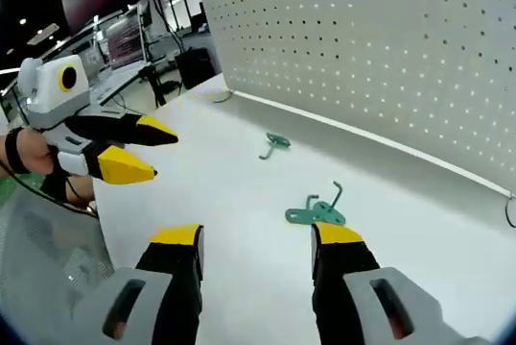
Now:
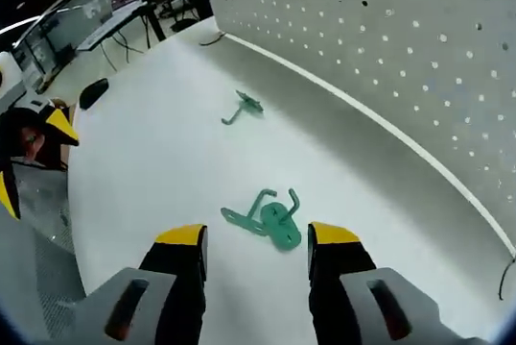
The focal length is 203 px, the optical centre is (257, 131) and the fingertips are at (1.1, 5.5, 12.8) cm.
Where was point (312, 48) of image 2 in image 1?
[317, 96]
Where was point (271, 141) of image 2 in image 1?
[304, 165]
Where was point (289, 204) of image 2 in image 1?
[332, 197]
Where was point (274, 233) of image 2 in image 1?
[327, 218]
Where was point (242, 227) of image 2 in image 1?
[301, 223]
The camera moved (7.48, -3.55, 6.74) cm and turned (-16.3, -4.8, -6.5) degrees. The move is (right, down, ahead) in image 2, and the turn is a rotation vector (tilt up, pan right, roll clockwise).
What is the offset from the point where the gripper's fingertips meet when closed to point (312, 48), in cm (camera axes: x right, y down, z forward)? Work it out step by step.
Same point in image 1: (317, 96)
Lens distortion: small
With the camera's turn undone = (317, 96) rotated by (16.3, 4.8, 6.5) degrees = (350, 39)
Shift in x = 350 − 312 = 38 px
Pixels from centre = 350 − 257 = 93 px
Depth = (focal length × move right − pixels from centre × move ahead) / shift = (203 × 7.48 − 93 × 6.74) / 38 = (1518.44 − 626.82) / 38 = 891.62 / 38 = 23.5 cm
Right of the camera ≈ 6.9 cm
Down from the camera ≈ -10.4 cm
From the fingertips = (right, down, depth) − fingertips = (6.9, -10.4, 23.5) − (1.1, 5.5, 12.8) = (5.8, -15.9, 10.7) cm
Between the fingers? no
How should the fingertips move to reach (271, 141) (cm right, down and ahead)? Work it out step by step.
Same point in image 1: (304, 165)
Lens distortion: small
With the camera's turn undone = (304, 165) rotated by (16.3, 4.8, 6.5) degrees = (321, 113)
Shift in x = 321 − 271 = 50 px
Pixels from centre = 321 − 257 = 64 px
Depth = (focal length × move right − pixels from centre × move ahead) / shift = (203 × 7.48 − 64 × 6.74) / 50 = (1518.44 − 431.36) / 50 = 1087.08 / 50 = 21.7 cm
Right of the camera = (x − centre x) × depth / focal length = (271 − 257) × 21.7 / 203 = 1.5 cm
Down from the camera = (y − centre y) × depth / focal length = (141 − 131) × 21.7 / 203 = 1.1 cm
From the fingertips = (right, down, depth) − fingertips = (1.5, 1.1, 21.7) − (1.1, 5.5, 12.8) = (0.4, -4.4, 8.9) cm
Between the fingers? no
